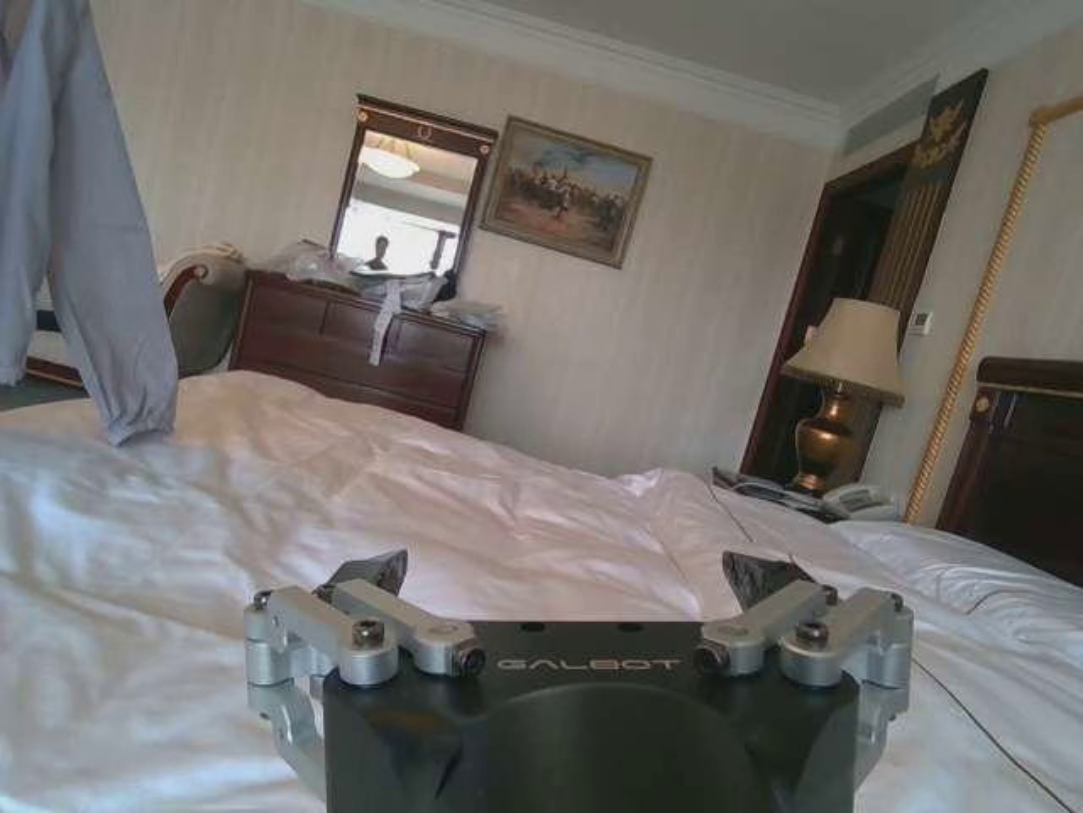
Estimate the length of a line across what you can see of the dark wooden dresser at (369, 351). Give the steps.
Physical size: about 115.0 cm
Endpoints: (240, 318), (472, 379)
Apparent size = sqrt((472 - 240)^2 + (379 - 318)^2) = 240 px
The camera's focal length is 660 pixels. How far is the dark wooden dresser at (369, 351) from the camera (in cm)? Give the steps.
Depth = focal length * physical size / apparent size = 660 * 115.0 / 240 = 316.2 cm
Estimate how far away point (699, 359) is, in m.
3.764
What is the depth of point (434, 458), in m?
1.416
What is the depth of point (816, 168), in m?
3.653
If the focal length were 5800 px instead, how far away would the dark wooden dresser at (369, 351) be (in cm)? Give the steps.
Depth = focal length * physical size / apparent size = 5800 * 115.0 / 240 = 2779.2 cm
